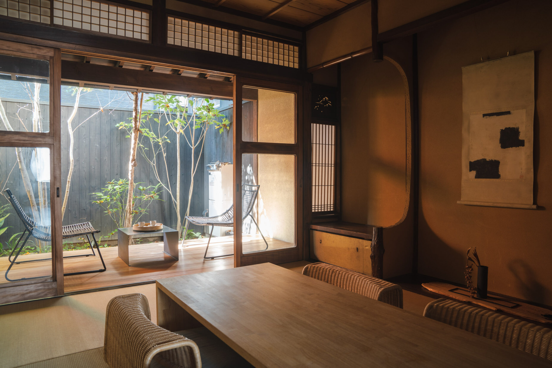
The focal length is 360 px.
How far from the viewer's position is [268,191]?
15.5ft

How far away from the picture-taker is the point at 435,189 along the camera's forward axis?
12.5ft

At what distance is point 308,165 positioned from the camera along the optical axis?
15.2 ft

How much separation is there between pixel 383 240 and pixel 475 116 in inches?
57.5

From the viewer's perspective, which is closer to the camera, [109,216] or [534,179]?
[534,179]

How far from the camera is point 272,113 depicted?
14.8 ft

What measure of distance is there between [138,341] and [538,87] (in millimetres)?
3419

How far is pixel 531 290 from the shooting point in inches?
119

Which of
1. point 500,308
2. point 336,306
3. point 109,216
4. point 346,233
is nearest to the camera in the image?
point 336,306

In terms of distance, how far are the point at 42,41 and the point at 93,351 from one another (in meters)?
2.52

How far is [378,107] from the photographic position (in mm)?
4336

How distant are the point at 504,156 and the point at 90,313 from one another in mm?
3703

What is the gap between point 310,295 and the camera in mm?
1673

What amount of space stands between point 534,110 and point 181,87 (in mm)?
4095

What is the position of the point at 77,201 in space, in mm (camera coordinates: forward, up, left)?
(6352, -299, 3476)

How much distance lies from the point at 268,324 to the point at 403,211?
3.12 metres

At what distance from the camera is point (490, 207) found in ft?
10.9

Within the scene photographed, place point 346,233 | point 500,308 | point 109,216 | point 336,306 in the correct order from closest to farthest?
point 336,306
point 500,308
point 346,233
point 109,216

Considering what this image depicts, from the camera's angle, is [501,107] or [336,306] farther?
[501,107]

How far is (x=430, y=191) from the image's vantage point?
12.6 feet

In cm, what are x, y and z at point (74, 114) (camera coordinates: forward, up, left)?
(605, 116, 337)

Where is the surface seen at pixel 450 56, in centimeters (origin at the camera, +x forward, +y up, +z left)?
(365, 128, -176)
